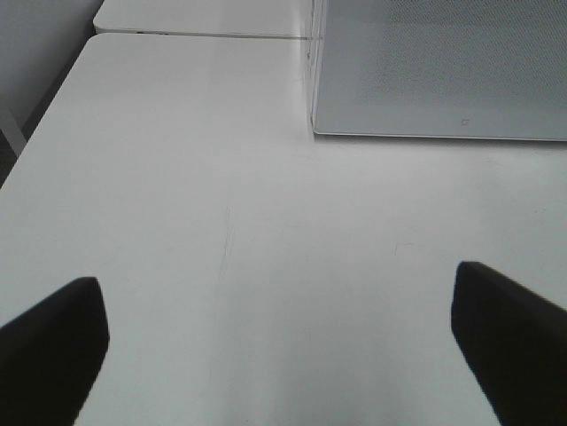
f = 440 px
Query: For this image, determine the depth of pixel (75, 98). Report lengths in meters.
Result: 0.595 m
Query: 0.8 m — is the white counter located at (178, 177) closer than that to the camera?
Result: Yes
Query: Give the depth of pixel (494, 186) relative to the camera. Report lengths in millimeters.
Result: 485 mm
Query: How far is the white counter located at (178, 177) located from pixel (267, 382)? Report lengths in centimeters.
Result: 24.7 cm
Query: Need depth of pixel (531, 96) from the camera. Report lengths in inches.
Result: 18.8 in
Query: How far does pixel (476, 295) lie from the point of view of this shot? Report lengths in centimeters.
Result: 10.9 cm
